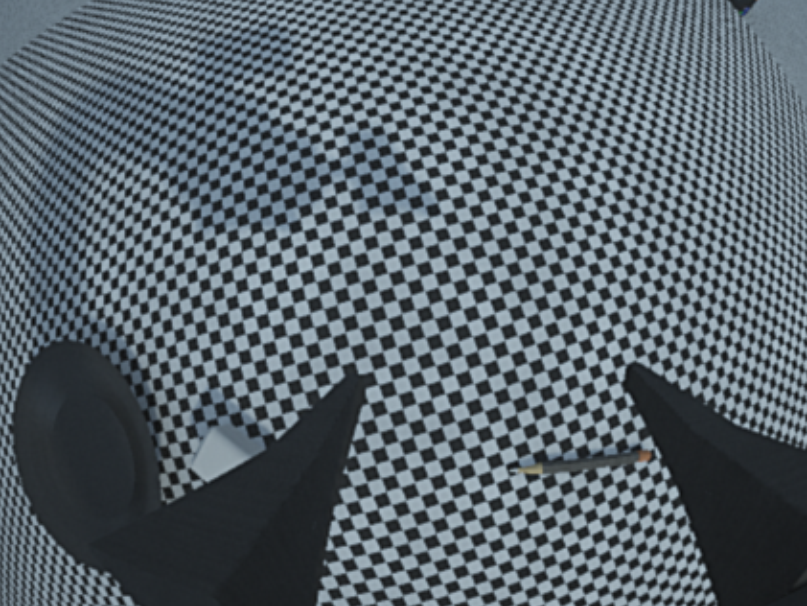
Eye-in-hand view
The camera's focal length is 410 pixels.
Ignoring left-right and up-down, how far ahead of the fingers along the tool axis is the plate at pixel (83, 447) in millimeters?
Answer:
About 27 mm.
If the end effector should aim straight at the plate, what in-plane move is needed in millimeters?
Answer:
Move 256 mm left and 93 mm down to align with the plate.
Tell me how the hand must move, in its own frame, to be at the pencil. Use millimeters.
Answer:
59 mm right, 95 mm down and 62 mm forward in the gripper frame.
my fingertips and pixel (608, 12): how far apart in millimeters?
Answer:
It's 361 mm.
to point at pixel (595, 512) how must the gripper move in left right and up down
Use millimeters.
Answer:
I'd say 67 mm right and 127 mm down.
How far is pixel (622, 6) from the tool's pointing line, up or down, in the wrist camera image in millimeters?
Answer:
About 223 mm up.
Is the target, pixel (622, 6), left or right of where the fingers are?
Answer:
right
